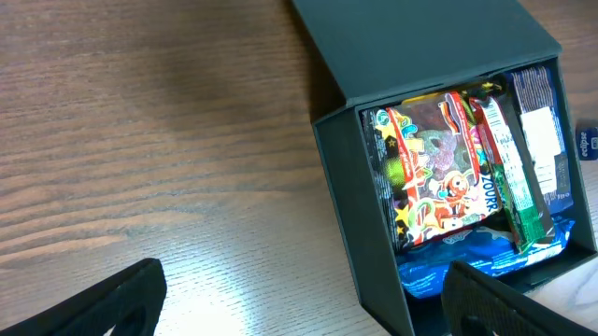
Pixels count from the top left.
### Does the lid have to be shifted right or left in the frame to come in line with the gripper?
left

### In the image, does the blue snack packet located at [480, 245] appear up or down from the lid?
down

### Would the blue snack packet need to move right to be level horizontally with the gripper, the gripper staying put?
No

